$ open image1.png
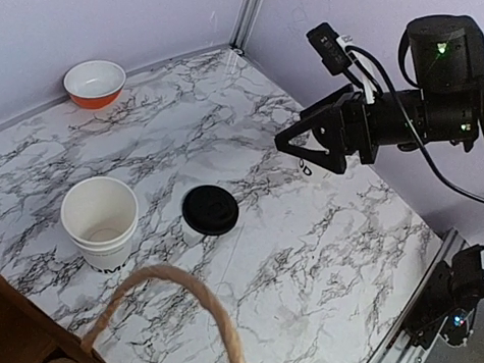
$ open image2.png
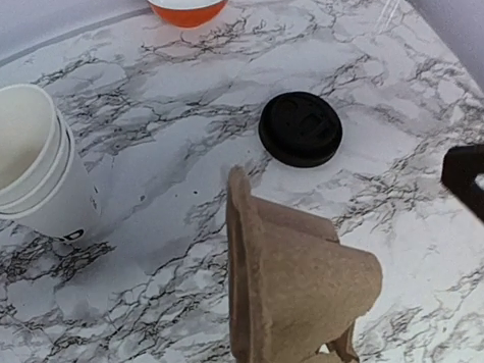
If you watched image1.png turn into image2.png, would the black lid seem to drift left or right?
Right
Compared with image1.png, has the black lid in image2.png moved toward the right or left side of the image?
Right
